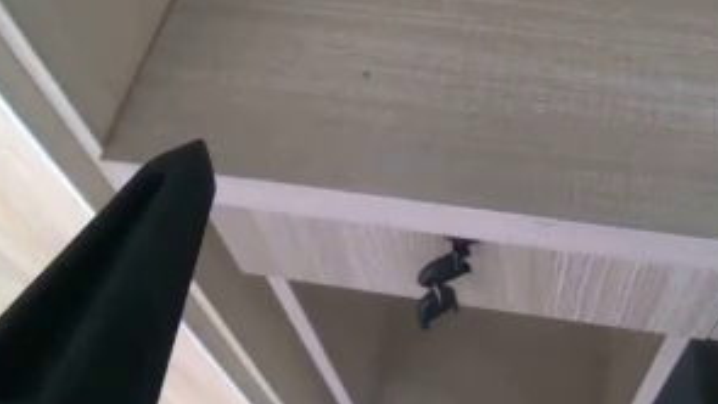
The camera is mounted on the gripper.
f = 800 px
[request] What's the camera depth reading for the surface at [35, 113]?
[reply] 35 centimetres
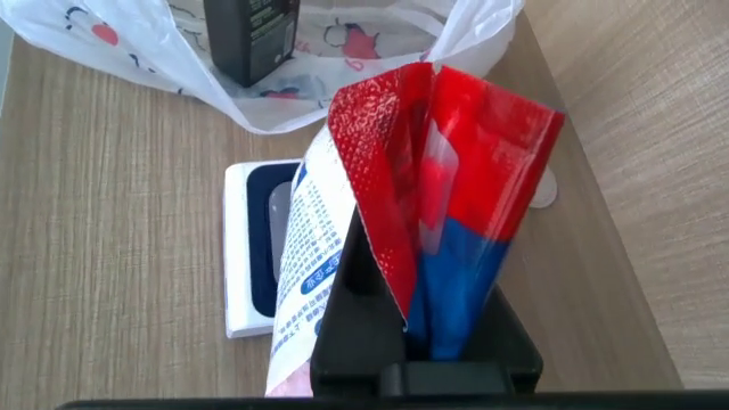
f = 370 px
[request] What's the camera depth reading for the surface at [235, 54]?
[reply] 26 centimetres
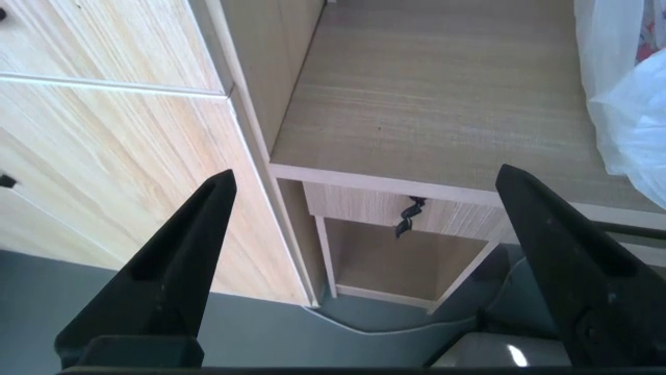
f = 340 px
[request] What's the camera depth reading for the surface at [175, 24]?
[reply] 23 centimetres
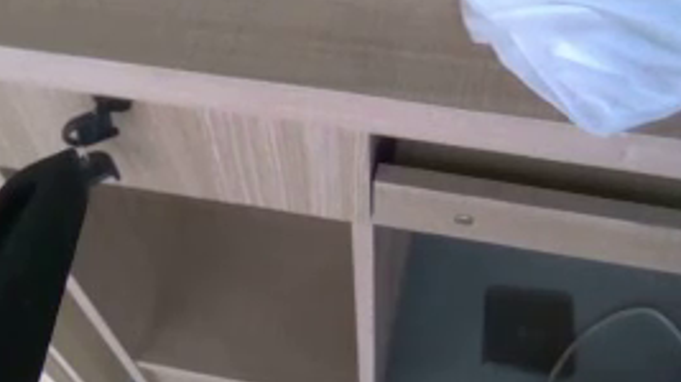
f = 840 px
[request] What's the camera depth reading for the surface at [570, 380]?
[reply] 102 centimetres
